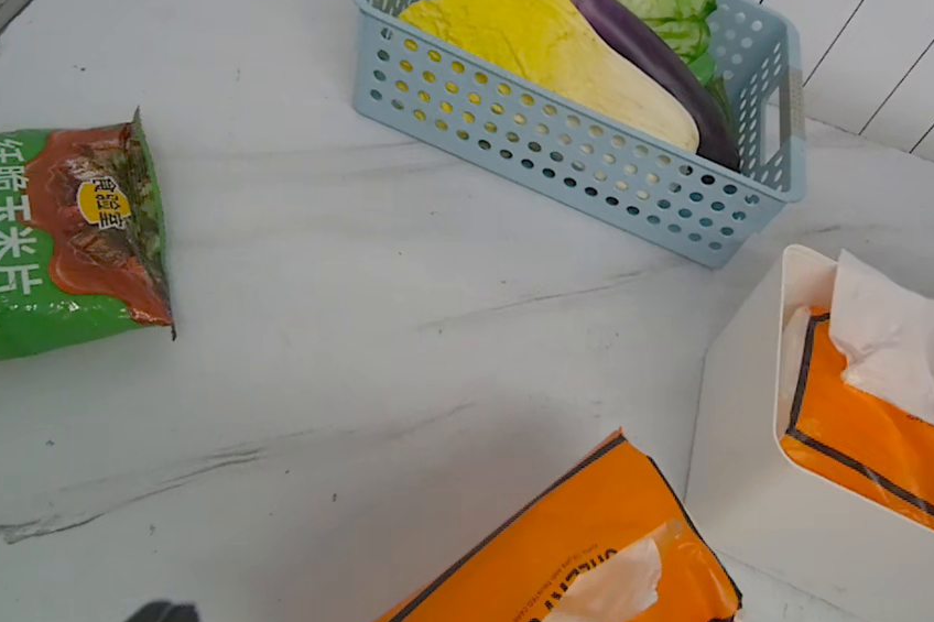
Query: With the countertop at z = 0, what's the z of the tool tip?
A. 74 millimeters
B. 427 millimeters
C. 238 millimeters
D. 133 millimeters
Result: C
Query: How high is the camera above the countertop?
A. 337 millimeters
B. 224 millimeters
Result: A
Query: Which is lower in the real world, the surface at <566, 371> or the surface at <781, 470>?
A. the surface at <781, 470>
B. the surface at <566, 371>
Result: B
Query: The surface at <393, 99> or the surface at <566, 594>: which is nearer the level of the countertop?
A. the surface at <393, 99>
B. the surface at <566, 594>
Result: A
